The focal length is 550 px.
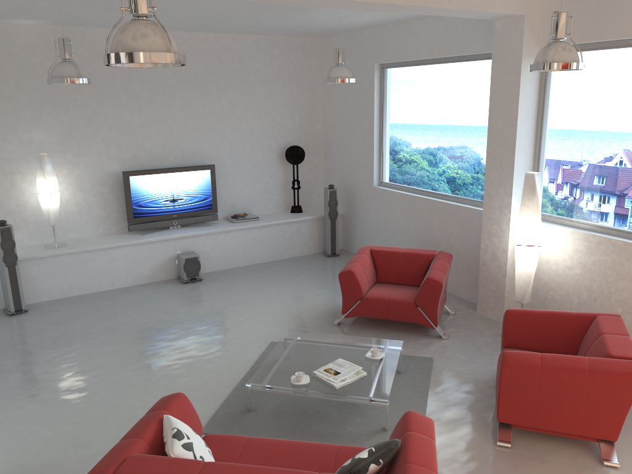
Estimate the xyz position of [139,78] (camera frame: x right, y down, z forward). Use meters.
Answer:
(-2.51, -2.27, 7.81)

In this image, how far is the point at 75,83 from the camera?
5307mm

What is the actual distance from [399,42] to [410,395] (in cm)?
483

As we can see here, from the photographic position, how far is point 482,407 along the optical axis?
15.1ft

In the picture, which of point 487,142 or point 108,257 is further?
point 108,257

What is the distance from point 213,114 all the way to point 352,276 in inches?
153

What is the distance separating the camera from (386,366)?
15.4ft

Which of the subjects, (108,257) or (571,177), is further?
(108,257)

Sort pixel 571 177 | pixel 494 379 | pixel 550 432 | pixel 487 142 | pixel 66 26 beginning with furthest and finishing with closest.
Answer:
pixel 66 26
pixel 487 142
pixel 571 177
pixel 494 379
pixel 550 432

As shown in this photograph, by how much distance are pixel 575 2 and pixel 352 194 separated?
14.7ft

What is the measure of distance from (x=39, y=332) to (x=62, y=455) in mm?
2580

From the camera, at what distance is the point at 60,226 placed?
25.2 ft

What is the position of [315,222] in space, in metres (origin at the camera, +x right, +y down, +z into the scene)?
(-0.02, -0.24, 9.07)

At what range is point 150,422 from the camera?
10.6 ft

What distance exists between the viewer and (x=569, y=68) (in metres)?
3.90

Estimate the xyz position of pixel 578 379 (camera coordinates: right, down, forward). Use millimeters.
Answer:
(1836, 999, 3826)

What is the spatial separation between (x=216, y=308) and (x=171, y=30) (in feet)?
13.3

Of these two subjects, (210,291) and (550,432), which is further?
(210,291)

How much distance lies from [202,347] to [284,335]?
101 centimetres

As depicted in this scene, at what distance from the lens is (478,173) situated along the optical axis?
6.70 metres

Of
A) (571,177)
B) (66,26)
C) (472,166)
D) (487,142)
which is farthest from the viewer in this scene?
(66,26)

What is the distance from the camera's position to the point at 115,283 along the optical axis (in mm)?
7635

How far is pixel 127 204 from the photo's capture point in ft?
25.7
